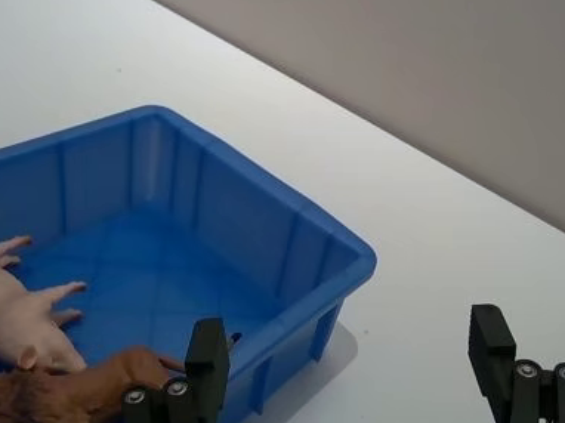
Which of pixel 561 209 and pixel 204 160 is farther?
pixel 561 209

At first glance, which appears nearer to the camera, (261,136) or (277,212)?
(277,212)

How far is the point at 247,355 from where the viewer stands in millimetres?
231

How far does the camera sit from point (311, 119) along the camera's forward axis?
53.7 centimetres

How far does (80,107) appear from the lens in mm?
482

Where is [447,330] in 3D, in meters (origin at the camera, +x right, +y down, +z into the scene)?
(0.103, 0.074, 0.358)

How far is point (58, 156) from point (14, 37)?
297 millimetres

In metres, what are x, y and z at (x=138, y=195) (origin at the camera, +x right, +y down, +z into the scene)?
(-0.092, -0.011, 0.385)

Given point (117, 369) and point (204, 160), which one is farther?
point (204, 160)

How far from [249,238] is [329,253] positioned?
59 mm

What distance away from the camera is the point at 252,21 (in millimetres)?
611

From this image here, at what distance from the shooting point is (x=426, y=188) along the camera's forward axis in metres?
0.480

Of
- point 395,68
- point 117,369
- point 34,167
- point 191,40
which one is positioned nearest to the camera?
point 117,369

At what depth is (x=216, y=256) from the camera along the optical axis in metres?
0.368

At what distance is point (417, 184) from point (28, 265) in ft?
0.981

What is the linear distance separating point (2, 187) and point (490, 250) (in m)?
0.326

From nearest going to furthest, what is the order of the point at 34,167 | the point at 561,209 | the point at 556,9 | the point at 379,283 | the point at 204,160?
the point at 34,167
the point at 204,160
the point at 379,283
the point at 556,9
the point at 561,209

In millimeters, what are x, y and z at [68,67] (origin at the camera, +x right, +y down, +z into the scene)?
(-189, -129, 528)

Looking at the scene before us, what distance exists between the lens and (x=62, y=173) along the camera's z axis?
330mm

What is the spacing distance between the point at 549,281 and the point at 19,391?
34.5 cm

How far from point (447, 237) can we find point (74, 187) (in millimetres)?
262

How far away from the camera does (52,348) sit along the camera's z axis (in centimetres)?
26.9

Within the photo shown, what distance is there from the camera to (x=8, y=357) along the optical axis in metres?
0.270
